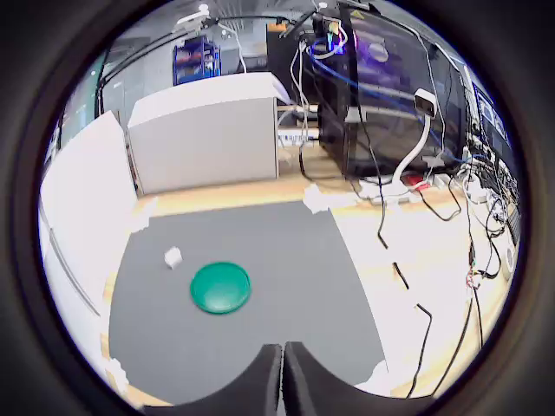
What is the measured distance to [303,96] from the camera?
531 millimetres

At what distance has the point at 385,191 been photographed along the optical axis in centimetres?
44.9

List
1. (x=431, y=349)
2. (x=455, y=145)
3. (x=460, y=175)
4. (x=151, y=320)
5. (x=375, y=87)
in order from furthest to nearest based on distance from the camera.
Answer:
(x=460, y=175), (x=455, y=145), (x=375, y=87), (x=151, y=320), (x=431, y=349)

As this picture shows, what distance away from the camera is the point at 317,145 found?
0.680 m

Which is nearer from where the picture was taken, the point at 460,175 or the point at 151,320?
the point at 151,320

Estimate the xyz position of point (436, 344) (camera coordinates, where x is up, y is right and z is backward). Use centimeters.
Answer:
(-17.9, 21.6, -19.3)

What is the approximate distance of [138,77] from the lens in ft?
9.549

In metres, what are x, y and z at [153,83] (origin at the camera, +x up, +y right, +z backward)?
(2.586, -2.494, -3.275)

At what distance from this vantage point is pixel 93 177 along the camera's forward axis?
0.944ft

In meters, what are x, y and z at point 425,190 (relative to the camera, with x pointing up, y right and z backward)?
(0.060, 0.351, -0.485)

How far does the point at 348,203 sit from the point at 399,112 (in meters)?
0.245

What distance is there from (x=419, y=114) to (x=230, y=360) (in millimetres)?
594

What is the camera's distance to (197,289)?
0.991ft

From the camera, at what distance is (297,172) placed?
1.811 ft

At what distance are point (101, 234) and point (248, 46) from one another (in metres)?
4.814

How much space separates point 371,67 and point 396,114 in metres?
0.129

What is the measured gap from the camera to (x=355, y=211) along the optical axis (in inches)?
16.96

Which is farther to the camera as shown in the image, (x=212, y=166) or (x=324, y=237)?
(x=212, y=166)

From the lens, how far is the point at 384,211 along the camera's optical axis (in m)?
0.423

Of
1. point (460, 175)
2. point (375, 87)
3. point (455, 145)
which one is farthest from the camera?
point (460, 175)

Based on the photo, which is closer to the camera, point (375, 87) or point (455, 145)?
point (375, 87)

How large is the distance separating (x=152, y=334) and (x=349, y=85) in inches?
21.02

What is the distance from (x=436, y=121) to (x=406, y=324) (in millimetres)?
490
